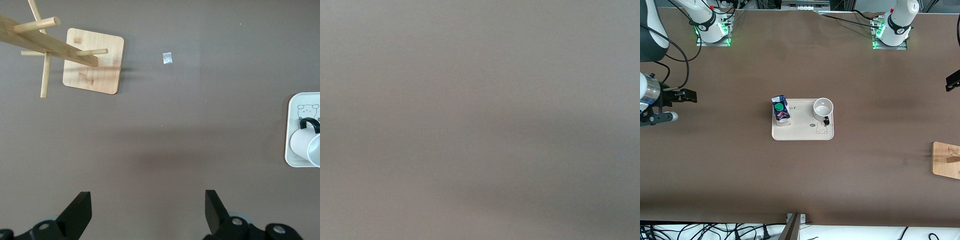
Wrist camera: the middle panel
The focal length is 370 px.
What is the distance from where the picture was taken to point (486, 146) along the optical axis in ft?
1.52

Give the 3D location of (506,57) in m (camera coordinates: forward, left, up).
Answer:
(0.439, -0.029, 0.069)

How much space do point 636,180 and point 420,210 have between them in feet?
0.90

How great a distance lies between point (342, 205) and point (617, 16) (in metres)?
0.40

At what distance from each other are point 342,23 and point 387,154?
0.16 metres

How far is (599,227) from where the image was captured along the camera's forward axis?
49.6cm

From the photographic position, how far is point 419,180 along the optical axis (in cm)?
47.0

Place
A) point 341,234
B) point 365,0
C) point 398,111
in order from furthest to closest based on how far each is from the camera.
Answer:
point 341,234 > point 398,111 > point 365,0

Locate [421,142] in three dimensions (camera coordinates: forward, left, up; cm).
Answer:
(45.8, 7.3, -2.9)

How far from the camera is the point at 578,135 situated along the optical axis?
46.5 centimetres

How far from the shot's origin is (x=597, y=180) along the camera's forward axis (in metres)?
0.48

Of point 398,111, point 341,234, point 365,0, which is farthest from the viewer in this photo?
point 341,234

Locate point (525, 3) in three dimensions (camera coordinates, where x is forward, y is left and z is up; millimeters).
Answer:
(427, -48, 125)

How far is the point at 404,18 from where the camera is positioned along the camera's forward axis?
0.42 m

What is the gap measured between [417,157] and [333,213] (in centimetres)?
14.6

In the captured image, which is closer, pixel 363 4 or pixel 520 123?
pixel 363 4

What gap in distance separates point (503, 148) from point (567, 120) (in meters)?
0.08

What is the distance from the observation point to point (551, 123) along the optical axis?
0.46 metres

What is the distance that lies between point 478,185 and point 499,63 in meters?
0.15

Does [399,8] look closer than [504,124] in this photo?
Yes

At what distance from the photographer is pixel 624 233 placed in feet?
1.64

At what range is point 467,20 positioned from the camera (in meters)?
0.43

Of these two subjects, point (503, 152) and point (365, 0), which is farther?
point (503, 152)
